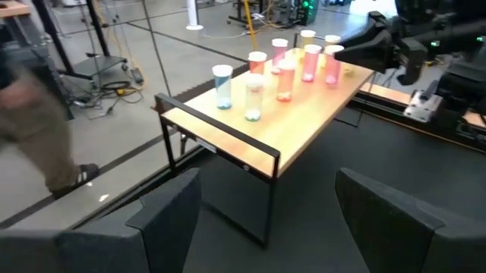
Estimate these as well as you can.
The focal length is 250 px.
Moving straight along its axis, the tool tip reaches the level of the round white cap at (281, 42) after 38.8 centimeters.
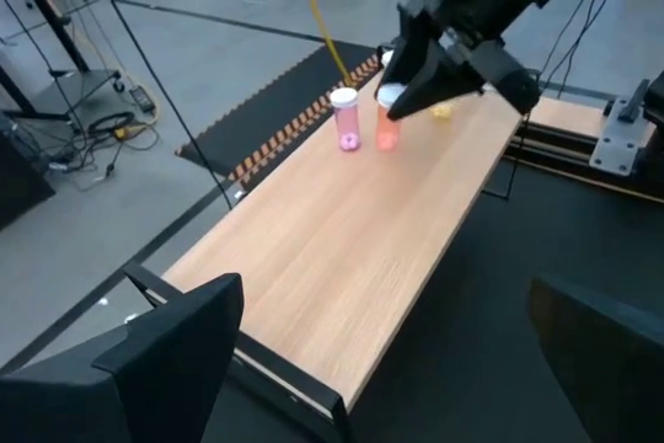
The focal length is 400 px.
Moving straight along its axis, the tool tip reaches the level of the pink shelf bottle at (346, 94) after 31.2 centimeters.
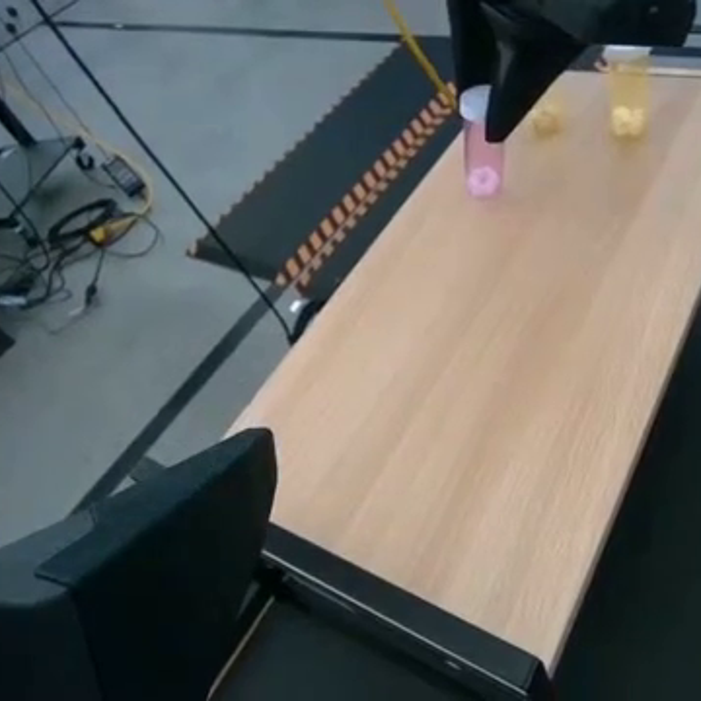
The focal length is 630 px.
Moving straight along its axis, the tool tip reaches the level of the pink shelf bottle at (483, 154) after 28.2 centimeters.
